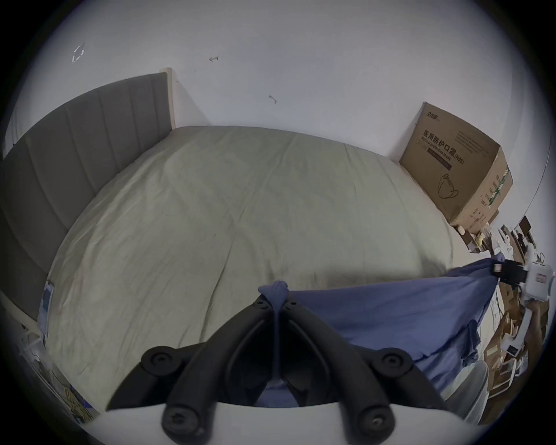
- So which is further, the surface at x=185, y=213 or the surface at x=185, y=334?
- The surface at x=185, y=213.
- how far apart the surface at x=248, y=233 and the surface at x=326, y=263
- 159mm.
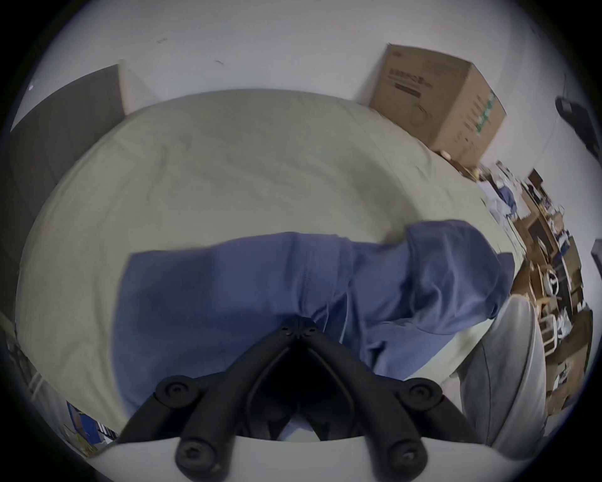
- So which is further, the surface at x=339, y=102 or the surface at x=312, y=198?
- The surface at x=339, y=102.
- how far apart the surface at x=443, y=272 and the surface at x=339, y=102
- 902mm.
